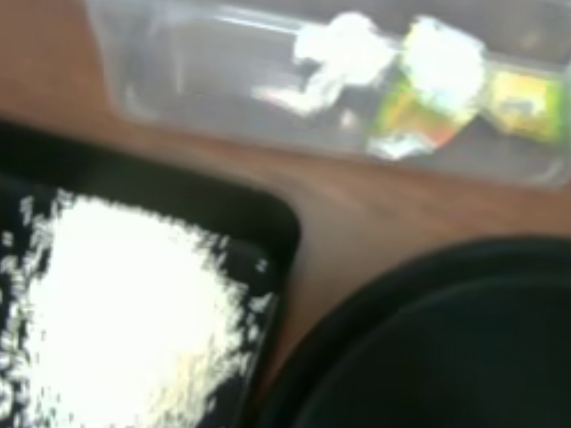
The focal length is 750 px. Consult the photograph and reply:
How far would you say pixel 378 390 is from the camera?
374 millimetres

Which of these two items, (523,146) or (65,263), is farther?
(523,146)

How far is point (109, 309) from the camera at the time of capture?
39.6 centimetres

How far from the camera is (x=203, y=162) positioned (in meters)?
0.465

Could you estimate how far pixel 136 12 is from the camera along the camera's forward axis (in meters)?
0.406

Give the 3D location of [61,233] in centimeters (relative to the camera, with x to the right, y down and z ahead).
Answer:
(-11.7, 1.2, 42.2)

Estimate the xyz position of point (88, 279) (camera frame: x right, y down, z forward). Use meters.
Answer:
(-0.100, 0.035, 0.406)

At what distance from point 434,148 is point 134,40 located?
17.8 centimetres

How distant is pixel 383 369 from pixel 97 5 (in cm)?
23.5

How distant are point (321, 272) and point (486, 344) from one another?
0.329ft

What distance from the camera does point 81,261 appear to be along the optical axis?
413mm

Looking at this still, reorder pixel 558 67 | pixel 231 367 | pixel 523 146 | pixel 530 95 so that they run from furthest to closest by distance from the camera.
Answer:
pixel 558 67 → pixel 523 146 → pixel 530 95 → pixel 231 367

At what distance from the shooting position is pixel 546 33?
19.72 inches

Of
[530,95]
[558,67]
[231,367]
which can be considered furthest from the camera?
[558,67]

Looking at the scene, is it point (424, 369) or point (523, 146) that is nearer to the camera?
point (424, 369)

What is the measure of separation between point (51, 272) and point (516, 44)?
0.332 metres

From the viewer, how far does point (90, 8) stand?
411 millimetres

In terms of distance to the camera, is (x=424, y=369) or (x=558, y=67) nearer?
(x=424, y=369)

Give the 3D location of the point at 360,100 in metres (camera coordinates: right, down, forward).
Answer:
(0.044, -0.064, 0.429)

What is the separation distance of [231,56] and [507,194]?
0.189 metres

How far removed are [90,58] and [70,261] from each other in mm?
158

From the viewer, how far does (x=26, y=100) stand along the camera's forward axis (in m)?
0.487

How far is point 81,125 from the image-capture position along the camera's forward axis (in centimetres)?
47.7
